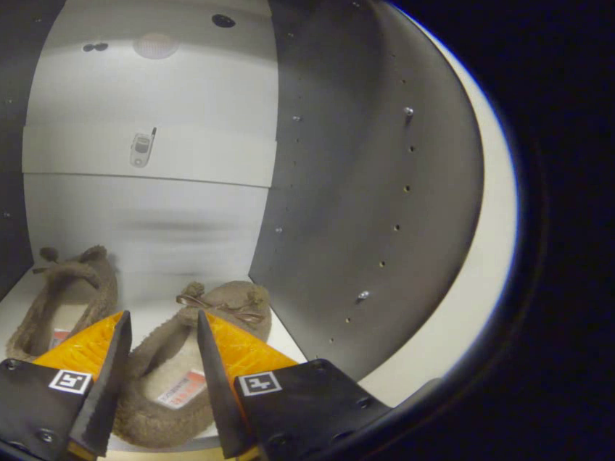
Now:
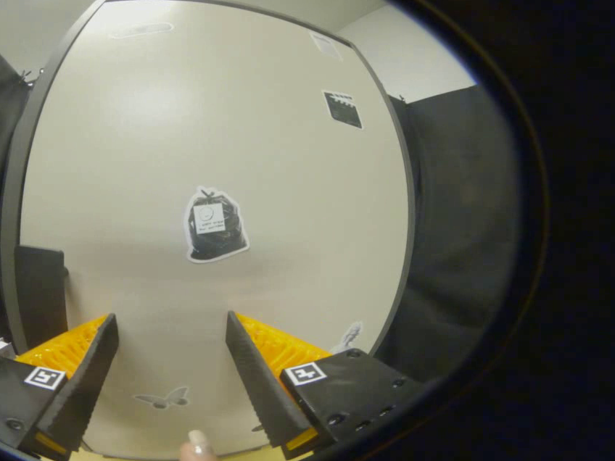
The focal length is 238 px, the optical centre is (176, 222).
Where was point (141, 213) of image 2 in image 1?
out of view
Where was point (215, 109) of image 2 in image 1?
out of view
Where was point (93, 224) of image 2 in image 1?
out of view
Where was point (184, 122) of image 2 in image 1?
out of view
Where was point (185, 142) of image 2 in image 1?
out of view
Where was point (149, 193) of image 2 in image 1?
out of view
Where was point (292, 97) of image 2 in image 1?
out of view
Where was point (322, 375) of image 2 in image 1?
on the gripper
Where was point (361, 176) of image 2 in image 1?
out of view
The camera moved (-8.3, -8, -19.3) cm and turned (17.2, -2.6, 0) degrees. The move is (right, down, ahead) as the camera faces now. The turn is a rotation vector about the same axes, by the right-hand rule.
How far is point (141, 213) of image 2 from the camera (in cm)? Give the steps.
Match in image 1: out of view, so can't triangulate
Estimated depth ≈ 15.7 cm
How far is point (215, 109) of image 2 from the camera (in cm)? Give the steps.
Match in image 1: out of view, so can't triangulate
Estimated depth ≈ 16.4 cm
